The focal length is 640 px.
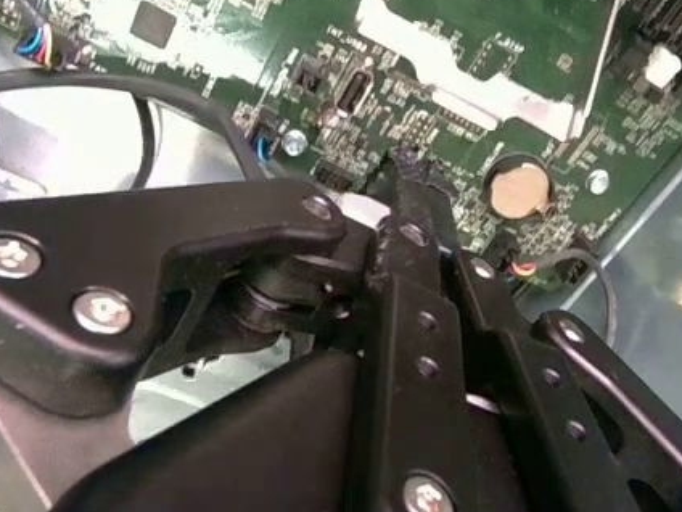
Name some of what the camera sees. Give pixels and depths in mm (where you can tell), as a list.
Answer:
- thin wire lever [608,26]
- cpu cover [496,92]: 144 mm

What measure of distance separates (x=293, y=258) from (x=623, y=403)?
60 mm

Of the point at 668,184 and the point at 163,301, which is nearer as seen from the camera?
the point at 163,301

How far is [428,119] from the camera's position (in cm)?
19.7

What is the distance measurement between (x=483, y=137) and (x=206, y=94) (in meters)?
0.087

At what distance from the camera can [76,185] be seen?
22.4 centimetres

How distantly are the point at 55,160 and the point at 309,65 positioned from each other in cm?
9.6

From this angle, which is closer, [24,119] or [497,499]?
[497,499]

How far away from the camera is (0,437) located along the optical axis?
0.065 metres

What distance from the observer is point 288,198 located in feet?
0.374

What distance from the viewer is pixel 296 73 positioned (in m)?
0.188

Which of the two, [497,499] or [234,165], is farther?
[234,165]

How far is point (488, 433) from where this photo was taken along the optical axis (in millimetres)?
88

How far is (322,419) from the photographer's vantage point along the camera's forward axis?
0.076 m

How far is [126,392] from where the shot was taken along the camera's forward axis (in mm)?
71

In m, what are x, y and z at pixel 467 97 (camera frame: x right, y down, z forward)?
(0.029, -0.036, 0.142)

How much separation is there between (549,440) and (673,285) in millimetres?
172

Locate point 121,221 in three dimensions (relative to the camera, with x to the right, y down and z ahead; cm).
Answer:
(-2.9, -0.5, 8.5)
